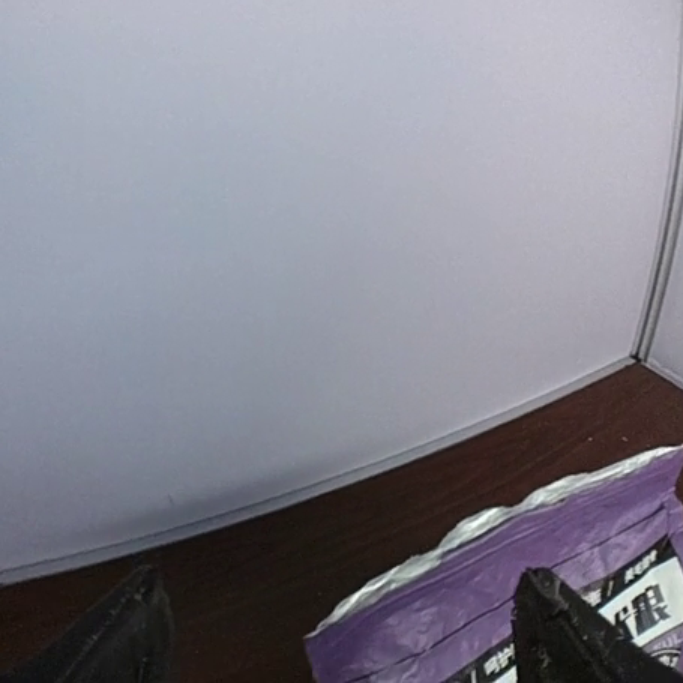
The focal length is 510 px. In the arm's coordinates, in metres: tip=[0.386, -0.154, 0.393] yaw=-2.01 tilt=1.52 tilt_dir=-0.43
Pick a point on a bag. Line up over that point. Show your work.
Bag: at (430, 622)
Going straight down, the gripper lands: below the image
Error right in the image ≈ 0.035 m
Error up in the image ≈ 0.059 m
Image right, in the arm's axes = (cos(yaw), sin(yaw)) = (cos(-2.01), sin(-2.01)) = (-0.425, -0.905)
Image up, in the arm's axes = (-sin(yaw), cos(yaw)) = (0.905, -0.425)
Move = error right × image right + error up × image up = 0.035 × (-0.425, -0.905) + 0.059 × (0.905, -0.425) = (0.039, -0.057) m
New position = tip + move = (0.386, -0.154) + (0.039, -0.057) = (0.425, -0.211) m
Distance to move = √(0.039² + (-0.057)²) = 0.069 m
Already lined up (within 0.02 m)? 0.069 ≥ 0.02, so no
